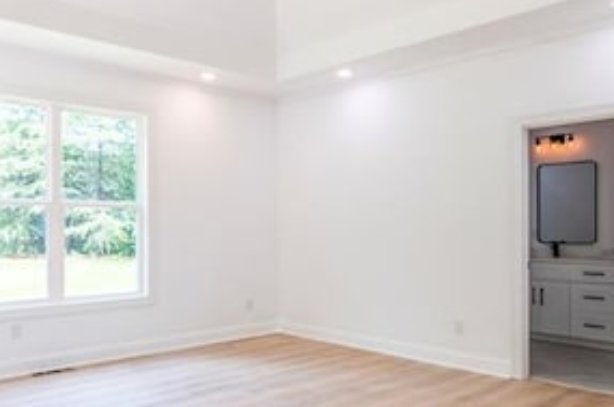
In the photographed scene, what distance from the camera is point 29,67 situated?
476 cm

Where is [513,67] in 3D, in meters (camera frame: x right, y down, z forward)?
(1.62, -1.09, 5.20)

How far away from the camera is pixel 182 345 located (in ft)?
19.3

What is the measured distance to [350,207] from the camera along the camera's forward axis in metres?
6.25

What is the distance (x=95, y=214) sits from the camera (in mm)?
5320

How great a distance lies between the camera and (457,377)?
5.04 m

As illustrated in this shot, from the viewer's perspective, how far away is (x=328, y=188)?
6.45 metres

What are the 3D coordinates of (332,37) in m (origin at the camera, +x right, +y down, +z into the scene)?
(0.19, -1.50, 5.62)

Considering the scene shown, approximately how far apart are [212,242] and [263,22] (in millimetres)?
2229

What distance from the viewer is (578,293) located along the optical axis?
6.48m

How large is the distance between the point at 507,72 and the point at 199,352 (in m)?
3.66

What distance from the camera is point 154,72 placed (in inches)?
219

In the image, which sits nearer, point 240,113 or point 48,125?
point 48,125

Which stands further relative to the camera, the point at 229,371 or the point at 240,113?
the point at 240,113

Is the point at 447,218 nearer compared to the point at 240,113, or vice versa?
the point at 447,218

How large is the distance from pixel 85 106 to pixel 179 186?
123 cm

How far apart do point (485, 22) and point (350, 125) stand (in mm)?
1929

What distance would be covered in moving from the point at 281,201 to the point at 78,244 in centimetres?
247

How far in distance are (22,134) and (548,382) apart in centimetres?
466

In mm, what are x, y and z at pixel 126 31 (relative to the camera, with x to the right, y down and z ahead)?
(-1487, -1396, 4784)

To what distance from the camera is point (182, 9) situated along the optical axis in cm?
493
